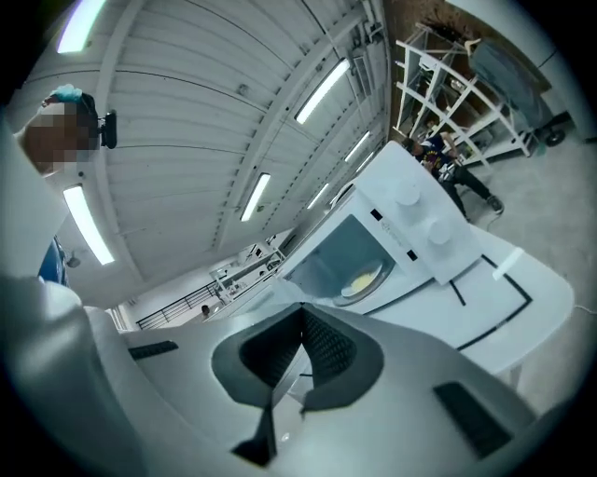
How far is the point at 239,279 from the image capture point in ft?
10.598

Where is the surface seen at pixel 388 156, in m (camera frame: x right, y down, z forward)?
(0.138, -0.123, 0.175)

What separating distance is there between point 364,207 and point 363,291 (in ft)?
0.685

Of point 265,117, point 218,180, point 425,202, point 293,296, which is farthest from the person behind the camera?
point 218,180

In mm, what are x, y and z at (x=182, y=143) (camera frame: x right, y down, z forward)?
(-1358, -1105, 1187)

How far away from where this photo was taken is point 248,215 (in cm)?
298.5

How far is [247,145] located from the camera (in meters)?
1.915

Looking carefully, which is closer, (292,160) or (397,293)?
(397,293)

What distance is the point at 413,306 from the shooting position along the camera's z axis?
0.205m

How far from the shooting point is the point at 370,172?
0.199 meters

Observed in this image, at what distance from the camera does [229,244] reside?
12.464 ft

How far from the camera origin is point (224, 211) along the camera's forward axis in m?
2.770

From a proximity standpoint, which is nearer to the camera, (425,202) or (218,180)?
(425,202)

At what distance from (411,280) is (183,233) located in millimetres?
3204

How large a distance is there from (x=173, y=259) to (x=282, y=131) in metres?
3.461

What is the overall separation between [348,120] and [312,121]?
3.498 feet

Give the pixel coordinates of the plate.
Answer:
(362, 278)

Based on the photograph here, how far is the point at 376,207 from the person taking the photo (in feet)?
0.743
